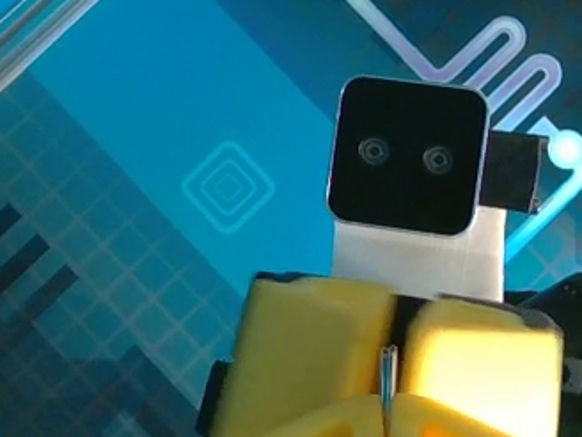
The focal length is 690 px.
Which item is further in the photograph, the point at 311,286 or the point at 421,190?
the point at 421,190

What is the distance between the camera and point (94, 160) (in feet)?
2.396

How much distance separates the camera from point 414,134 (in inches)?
7.45

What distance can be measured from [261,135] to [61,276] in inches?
9.75

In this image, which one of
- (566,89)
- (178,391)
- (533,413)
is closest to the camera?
(533,413)

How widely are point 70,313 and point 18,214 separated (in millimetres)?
114

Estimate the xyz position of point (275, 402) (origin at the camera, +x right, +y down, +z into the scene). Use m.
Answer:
(-0.002, 0.031, 0.120)

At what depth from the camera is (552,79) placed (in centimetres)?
67.6

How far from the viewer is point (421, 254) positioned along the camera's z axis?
19.7 cm

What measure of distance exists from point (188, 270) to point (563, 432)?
57.4cm

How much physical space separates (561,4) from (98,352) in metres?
0.592

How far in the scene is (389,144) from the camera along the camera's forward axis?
19.1 centimetres

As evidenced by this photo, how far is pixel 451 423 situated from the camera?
0.264 ft

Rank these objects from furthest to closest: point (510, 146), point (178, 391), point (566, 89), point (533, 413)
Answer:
point (178, 391), point (566, 89), point (510, 146), point (533, 413)

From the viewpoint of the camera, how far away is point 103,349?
73.1cm

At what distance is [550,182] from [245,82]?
0.328 metres

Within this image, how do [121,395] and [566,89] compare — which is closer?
[566,89]

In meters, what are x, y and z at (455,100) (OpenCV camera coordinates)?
(0.046, -0.033, 0.187)

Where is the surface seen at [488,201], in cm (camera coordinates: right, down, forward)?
(5.6, -0.5, 19.2)

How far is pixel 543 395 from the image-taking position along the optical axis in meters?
0.118

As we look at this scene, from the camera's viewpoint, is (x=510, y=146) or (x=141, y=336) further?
(x=141, y=336)

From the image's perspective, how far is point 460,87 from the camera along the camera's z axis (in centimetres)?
18.7

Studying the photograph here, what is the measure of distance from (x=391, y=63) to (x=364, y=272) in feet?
1.737
